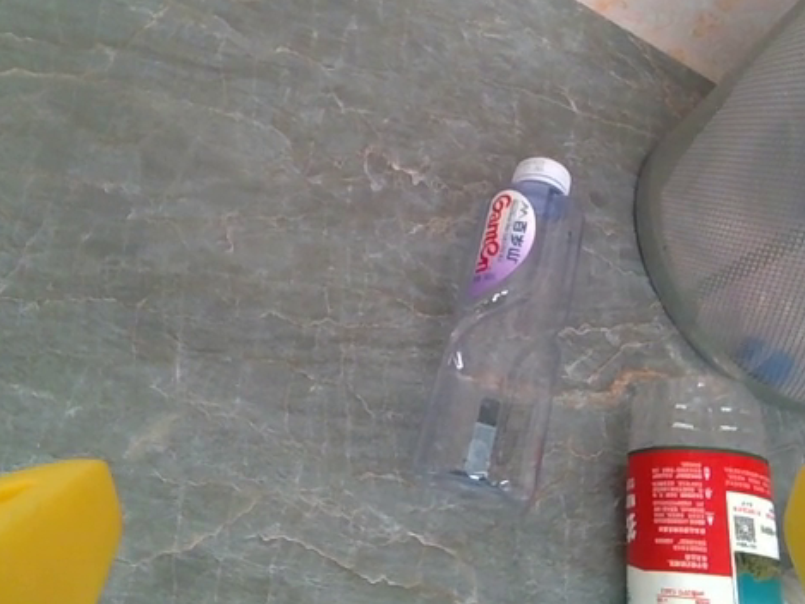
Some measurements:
If a caption for this image read 'the purple-labelled bottle at (503,330) is on the right, the red-labelled bottle at (692,536) is on the left', would the caption contain an error? Answer: yes
A gripper sweeps horizontally across the image from the left edge to the right edge. Which does it pass first, the red-labelled bottle at (692,536) or the purple-labelled bottle at (503,330)? Answer: the purple-labelled bottle
